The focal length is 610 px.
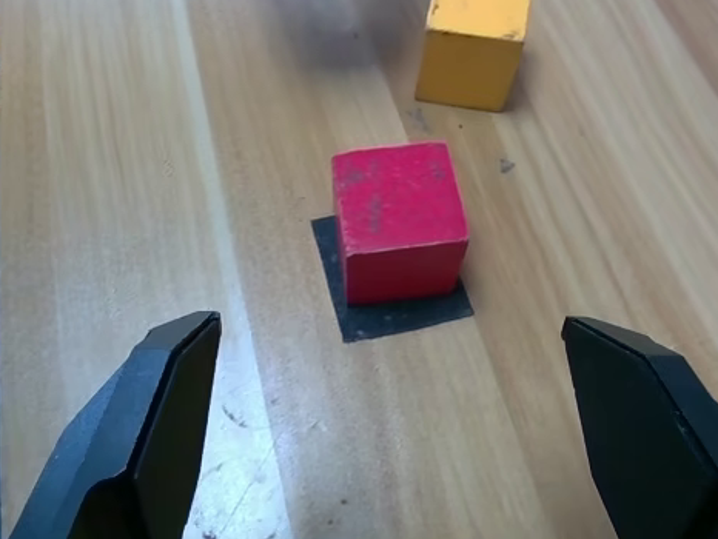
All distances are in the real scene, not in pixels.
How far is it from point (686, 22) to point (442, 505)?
255 mm

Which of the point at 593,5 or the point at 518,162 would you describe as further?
the point at 593,5

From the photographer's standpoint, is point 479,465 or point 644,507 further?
point 479,465

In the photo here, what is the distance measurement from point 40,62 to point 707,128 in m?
0.30

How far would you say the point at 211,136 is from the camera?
0.26 meters

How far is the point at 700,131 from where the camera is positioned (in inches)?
10.51

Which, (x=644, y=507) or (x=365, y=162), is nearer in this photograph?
(x=644, y=507)

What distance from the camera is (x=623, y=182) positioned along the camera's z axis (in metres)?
0.25

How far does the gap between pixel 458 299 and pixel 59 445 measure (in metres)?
0.17

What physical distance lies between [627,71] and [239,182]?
0.18 m

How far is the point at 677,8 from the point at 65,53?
0.957ft

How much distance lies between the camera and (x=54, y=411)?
20.6 centimetres

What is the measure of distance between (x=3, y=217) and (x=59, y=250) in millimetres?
29

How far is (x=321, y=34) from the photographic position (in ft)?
0.96

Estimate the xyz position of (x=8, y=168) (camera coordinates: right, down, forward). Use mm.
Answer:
(-147, -42, 252)

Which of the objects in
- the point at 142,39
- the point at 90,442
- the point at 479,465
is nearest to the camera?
the point at 90,442

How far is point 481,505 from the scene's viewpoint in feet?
0.63

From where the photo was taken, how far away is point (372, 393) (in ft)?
0.69

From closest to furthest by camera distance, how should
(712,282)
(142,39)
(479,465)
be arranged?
(479,465), (712,282), (142,39)

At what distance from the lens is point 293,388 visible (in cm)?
21.2

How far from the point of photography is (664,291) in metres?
0.23

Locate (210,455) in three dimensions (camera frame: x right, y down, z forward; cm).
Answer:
(-5.0, 6.3, 20.1)

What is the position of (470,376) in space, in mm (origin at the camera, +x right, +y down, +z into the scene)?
(40, 38, 214)
